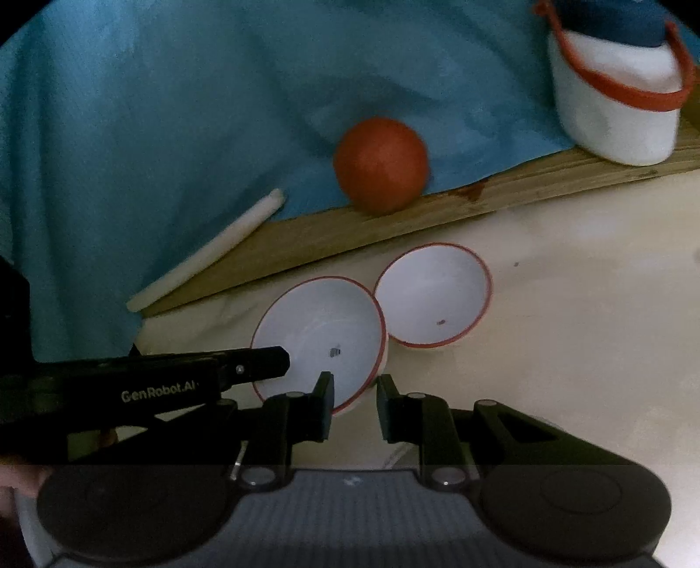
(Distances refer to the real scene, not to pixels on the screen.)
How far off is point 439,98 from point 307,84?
99 mm

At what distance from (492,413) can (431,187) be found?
179 mm

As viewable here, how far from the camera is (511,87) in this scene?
7.77 inches

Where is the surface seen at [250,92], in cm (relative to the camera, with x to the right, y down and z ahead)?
(-8.0, -16.8, 21.1)

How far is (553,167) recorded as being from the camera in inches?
7.36

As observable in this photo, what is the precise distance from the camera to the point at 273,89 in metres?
0.206

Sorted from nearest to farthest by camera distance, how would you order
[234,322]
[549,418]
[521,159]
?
1. [549,418]
2. [521,159]
3. [234,322]

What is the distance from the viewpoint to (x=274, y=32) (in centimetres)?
15.5

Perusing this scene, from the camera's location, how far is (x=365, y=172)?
0.650 feet

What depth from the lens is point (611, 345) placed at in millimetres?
156

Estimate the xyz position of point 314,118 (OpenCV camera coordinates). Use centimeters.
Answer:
(-2.7, -14.2, 22.1)

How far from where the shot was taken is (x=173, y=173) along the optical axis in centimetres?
25.3

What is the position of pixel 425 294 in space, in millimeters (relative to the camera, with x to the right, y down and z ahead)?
(58, -4, 238)

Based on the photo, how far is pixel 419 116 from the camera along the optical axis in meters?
0.212

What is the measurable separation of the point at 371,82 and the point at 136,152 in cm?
21.7

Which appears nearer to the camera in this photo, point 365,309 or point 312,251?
point 365,309

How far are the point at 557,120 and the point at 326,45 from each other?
0.648 ft

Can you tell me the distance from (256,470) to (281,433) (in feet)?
0.054

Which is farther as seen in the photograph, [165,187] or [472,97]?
[165,187]

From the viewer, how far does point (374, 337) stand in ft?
0.490

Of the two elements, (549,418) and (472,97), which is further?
(472,97)

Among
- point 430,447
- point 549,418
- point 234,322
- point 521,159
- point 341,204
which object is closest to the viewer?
point 430,447

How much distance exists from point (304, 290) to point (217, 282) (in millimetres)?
169
